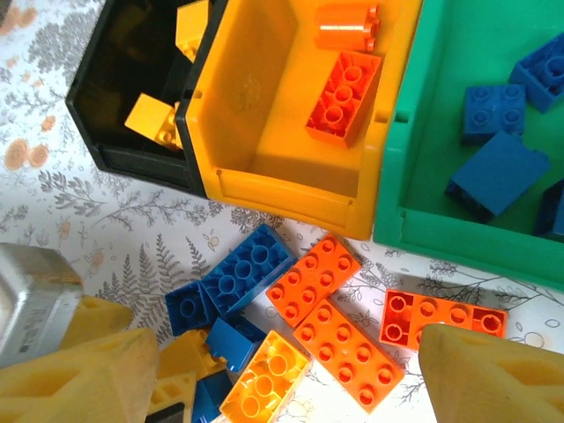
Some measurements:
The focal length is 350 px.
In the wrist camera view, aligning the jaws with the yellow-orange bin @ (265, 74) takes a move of 1.4 centimeters to the left and 5.5 centimeters up.
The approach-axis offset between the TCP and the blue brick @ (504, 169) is 10.6 centimeters.
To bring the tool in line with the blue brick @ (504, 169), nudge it right.
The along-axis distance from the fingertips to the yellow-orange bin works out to 21.3 centimeters.
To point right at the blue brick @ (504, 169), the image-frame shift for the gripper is up.
